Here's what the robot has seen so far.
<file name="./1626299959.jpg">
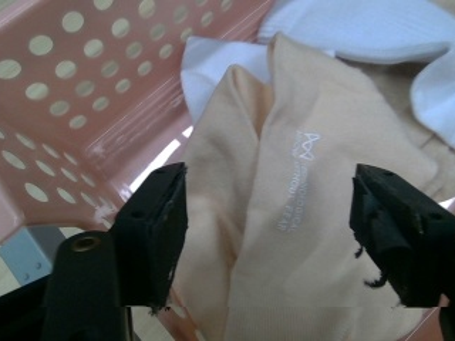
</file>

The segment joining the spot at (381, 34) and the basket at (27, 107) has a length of 18 cm.
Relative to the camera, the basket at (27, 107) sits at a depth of 14 cm.
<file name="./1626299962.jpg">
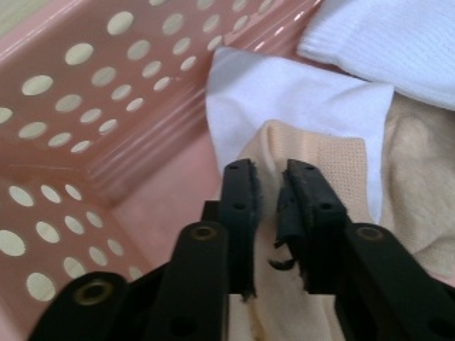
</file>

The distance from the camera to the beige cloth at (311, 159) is 10 cm.
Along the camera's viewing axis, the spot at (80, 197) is 14 cm out.
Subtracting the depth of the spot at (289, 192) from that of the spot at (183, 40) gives 3 cm.
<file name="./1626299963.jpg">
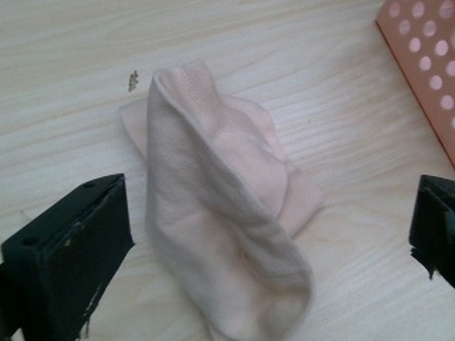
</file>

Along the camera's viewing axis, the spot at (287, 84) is 21 cm out.
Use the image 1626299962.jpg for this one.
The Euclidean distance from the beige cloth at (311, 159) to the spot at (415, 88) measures 7 cm.
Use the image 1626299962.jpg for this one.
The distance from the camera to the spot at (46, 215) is 11 cm.
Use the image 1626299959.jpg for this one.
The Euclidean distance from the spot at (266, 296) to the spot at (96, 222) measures 8 cm.
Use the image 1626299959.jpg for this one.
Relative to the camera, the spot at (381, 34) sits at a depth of 16 cm.
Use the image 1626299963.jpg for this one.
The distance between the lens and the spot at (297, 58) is 22 cm.
